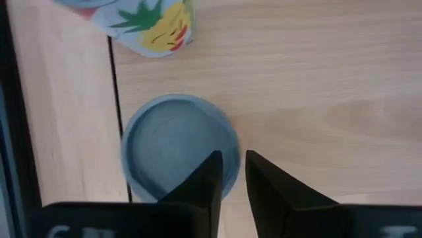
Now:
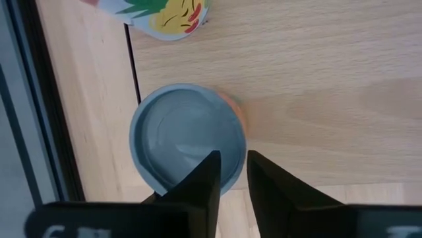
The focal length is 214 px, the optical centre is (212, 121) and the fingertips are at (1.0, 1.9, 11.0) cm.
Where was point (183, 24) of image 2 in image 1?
[169, 42]
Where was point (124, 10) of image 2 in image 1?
[117, 24]
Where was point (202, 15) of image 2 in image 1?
[187, 35]
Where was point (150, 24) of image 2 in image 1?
[138, 40]
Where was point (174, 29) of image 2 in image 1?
[160, 46]
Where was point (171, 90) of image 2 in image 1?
[166, 101]
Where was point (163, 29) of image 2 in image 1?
[150, 46]
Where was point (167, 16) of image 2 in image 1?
[156, 34]
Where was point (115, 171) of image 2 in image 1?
[83, 189]
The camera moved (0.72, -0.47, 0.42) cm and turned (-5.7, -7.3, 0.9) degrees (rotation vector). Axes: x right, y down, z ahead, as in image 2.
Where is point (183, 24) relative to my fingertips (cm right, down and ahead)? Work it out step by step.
Same point in image 1: (169, 42)
Lens distortion: small
Corrected for the turn = (169, 42) rotated by (5.7, 7.3, -0.9) degrees = (194, 19)
Shift in x = 194 - 183 = 11 px
Pixels from centre = 194 - 212 = -18 px
Depth = (focal length · move right - pixels from centre · move ahead) / shift = (214 · 0.72 - (-18) · 0.42) / 11 = (154.08 - (-7.56)) / 11 = 161.64 / 11 = 14.7 cm
Right of the camera = (x - centre x) · depth / focal length = (183 - 212) · 14.7 / 214 = -2.0 cm
Down from the camera = (y - centre y) · depth / focal length = (24 - 121) · 14.7 / 214 = -6.7 cm
From the fingertips = (right, down, depth) - fingertips = (-2.0, -6.7, 14.7) - (1.0, 1.9, 11.0) = (-3.0, -8.6, 3.7) cm
Would the fingertips close on that exact spot? no
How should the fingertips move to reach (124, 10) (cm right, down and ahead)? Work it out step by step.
Same point in image 1: (117, 24)
Lens distortion: small
Corrected for the turn = (117, 24) rotated by (5.7, 7.3, -0.9) degrees = (143, 4)
Shift in x = 143 - 124 = 19 px
Pixels from centre = 143 - 212 = -69 px
Depth = (focal length · move right - pixels from centre · move ahead) / shift = (214 · 0.72 - (-69) · 0.42) / 19 = (154.08 - (-28.98)) / 19 = 183.06 / 19 = 9.6 cm
Right of the camera = (x - centre x) · depth / focal length = (124 - 212) · 9.6 / 214 = -3.9 cm
Down from the camera = (y - centre y) · depth / focal length = (10 - 121) · 9.6 / 214 = -5.0 cm
From the fingertips = (right, down, depth) - fingertips = (-3.9, -5.0, 9.6) - (1.0, 1.9, 11.0) = (-4.9, -6.9, -1.4) cm
Would the fingertips close on that exact spot? no
